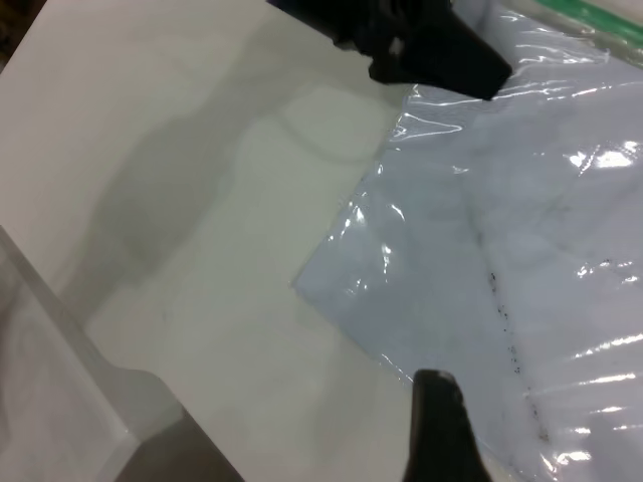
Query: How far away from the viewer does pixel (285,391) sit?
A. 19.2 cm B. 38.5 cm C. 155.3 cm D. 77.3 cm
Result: B
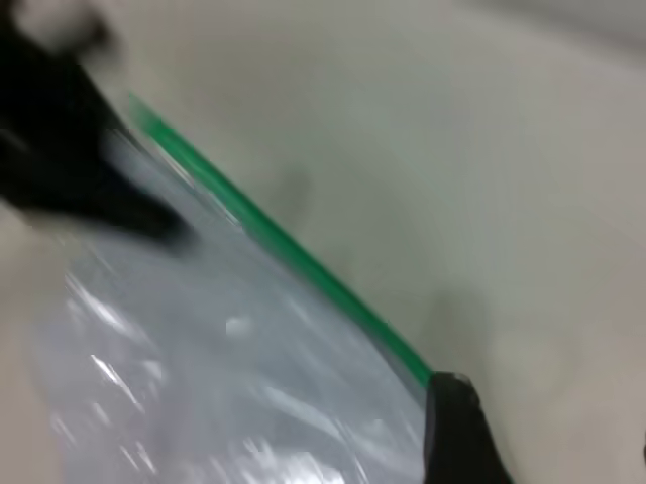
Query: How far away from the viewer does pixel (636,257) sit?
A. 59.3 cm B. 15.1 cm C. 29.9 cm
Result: C
